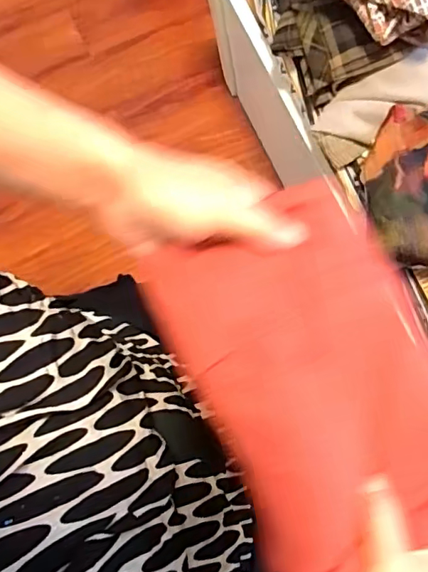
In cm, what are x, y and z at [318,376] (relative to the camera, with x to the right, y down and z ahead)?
(6.3, 5.2, 27.4)

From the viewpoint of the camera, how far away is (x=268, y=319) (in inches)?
11.15

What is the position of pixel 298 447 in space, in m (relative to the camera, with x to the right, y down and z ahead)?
(0.051, 0.090, 0.268)

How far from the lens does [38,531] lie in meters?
0.257

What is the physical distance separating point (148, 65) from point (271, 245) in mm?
1052

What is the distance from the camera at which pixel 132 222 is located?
30.5 cm

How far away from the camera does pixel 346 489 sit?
267 mm

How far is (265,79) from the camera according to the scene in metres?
1.067

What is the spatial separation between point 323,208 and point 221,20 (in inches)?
32.04

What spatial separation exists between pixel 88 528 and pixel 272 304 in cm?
15.4

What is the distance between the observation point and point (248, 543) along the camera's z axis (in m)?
0.428

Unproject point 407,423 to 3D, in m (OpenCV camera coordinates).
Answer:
(0.119, 0.084, 0.280)

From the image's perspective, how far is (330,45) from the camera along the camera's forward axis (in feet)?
2.111

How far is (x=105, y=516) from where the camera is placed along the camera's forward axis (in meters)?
0.279

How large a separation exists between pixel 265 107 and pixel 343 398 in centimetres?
98.0

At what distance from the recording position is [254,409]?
27.7cm
